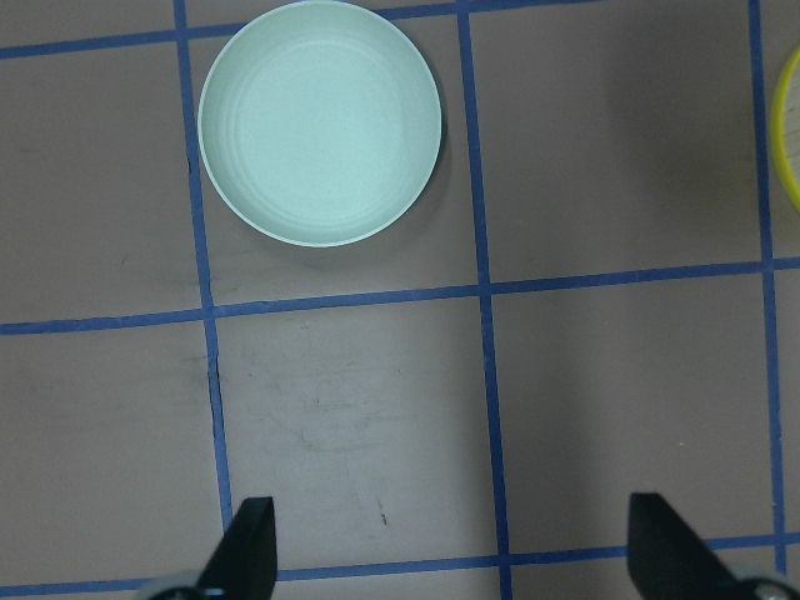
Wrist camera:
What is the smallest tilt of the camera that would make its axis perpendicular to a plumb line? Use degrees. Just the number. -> 87
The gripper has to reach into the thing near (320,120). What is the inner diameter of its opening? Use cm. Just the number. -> 19.1
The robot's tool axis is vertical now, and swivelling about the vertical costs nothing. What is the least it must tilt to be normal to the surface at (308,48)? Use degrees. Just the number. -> 12
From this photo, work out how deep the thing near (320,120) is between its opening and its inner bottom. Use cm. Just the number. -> 2.2
